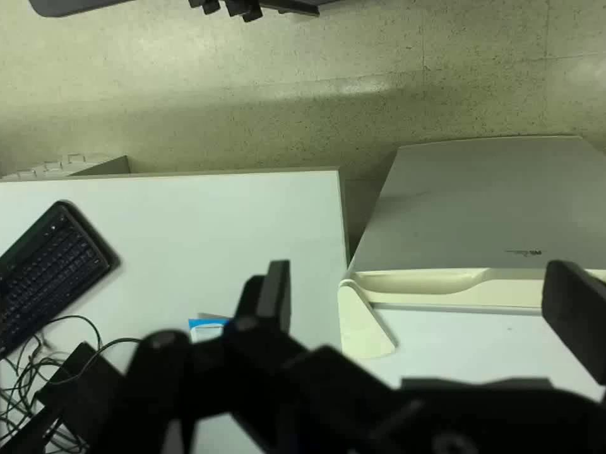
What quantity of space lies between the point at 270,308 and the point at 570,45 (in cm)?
134.2

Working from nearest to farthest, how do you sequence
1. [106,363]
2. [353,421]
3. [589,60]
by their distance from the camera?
[353,421] < [106,363] < [589,60]

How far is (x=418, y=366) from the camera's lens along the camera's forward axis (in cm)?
60.8

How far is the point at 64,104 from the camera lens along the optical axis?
5.603 feet

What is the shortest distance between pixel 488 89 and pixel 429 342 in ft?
3.017

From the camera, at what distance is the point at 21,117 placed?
1.786 meters

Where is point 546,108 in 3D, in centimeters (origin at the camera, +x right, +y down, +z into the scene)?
(66.5, -32.5, 122.6)

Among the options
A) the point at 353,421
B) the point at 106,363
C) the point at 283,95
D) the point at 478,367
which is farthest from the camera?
the point at 283,95

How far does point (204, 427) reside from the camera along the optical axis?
94.7 cm

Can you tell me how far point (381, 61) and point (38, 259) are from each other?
990 mm

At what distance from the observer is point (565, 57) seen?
1172 millimetres

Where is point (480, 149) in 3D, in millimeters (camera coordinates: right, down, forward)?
(463, -202, 1186)

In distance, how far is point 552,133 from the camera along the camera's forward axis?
1246 millimetres

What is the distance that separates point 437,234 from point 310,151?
85.3cm

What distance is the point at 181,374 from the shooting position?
9.6cm

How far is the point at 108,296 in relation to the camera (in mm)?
907

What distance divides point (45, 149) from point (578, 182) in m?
1.787

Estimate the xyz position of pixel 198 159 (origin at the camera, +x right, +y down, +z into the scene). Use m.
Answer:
(-0.358, -0.232, 1.624)

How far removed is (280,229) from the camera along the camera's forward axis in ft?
2.435

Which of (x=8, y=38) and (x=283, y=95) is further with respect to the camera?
(x=8, y=38)

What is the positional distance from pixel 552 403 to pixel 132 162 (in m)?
1.771

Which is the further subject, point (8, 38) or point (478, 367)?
point (8, 38)

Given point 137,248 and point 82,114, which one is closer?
point 137,248
